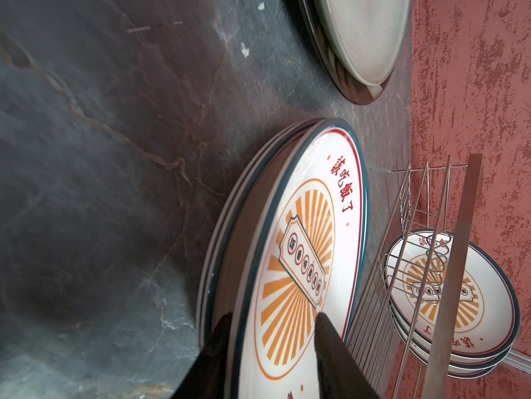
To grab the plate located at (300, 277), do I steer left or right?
Right
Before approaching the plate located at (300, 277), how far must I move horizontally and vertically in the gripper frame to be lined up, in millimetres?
Right: 20 mm / down: 34 mm
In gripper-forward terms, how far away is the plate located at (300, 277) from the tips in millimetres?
60 mm
